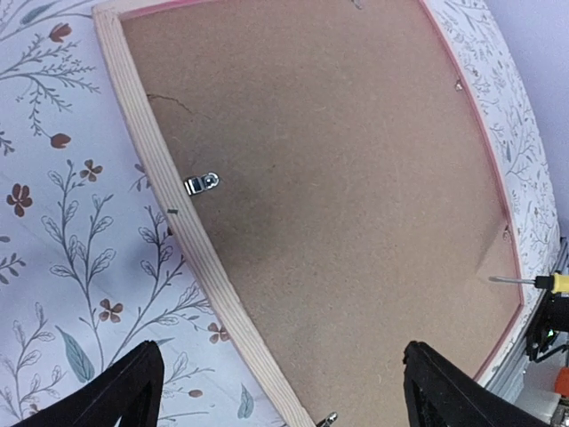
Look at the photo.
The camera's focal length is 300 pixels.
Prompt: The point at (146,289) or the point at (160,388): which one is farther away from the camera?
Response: point at (146,289)

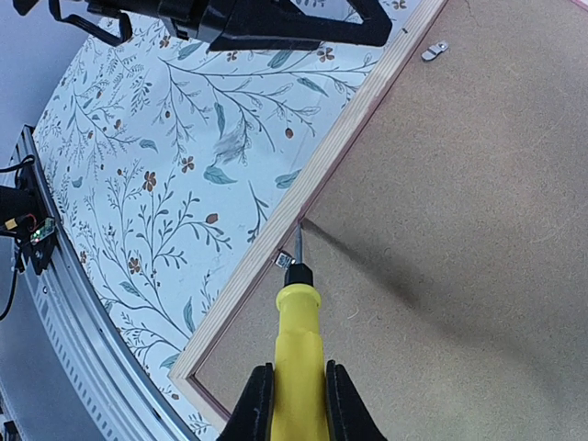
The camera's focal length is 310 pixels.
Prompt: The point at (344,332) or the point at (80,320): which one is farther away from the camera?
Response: point at (80,320)

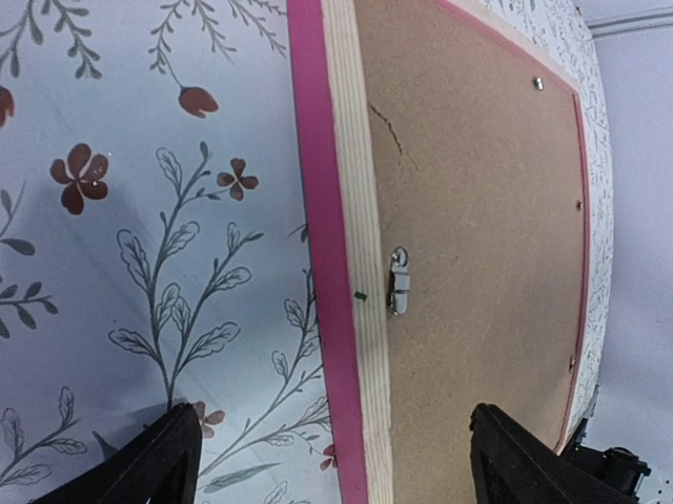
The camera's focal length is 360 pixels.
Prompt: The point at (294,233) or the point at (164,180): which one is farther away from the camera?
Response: point at (294,233)

